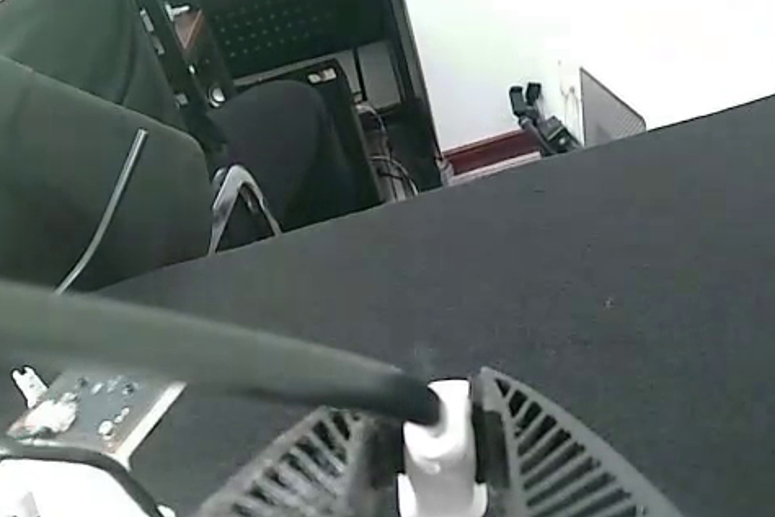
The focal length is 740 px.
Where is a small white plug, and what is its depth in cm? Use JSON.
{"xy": [444, 467], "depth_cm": 11.7}
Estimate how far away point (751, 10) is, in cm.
81.6
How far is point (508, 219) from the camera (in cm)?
42.8
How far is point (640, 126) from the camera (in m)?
1.141
